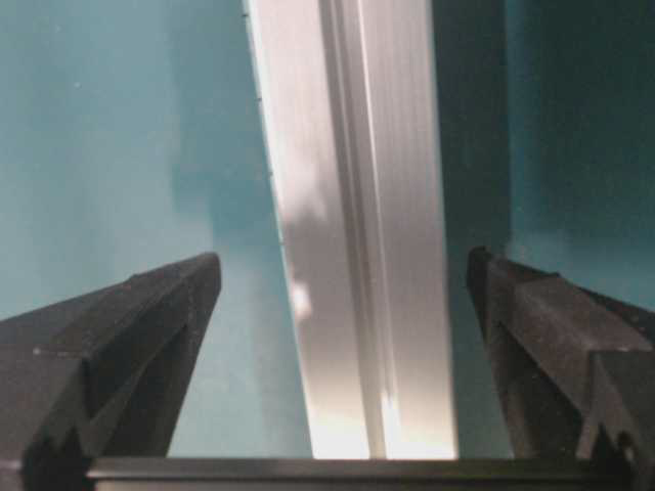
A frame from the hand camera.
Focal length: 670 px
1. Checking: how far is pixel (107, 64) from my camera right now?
About 165 mm
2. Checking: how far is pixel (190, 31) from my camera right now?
About 161 mm
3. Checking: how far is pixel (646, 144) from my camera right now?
About 164 mm
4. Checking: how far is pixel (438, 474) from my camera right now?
About 76 mm
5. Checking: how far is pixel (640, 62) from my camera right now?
About 158 mm
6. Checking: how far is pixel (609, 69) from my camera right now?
About 159 mm
